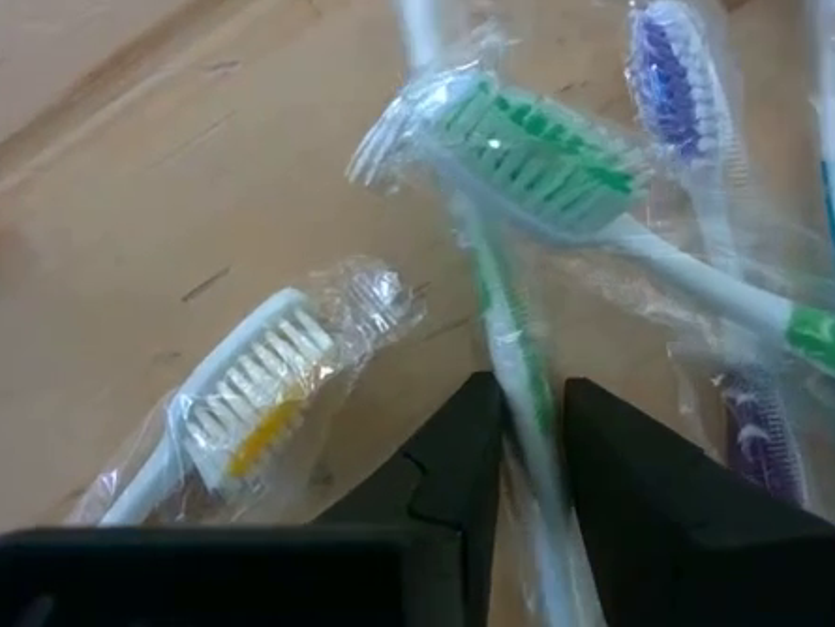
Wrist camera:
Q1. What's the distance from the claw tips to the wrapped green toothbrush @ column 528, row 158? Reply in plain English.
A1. Right now, the wrapped green toothbrush @ column 528, row 158 is 0.045 meters from the gripper tips.

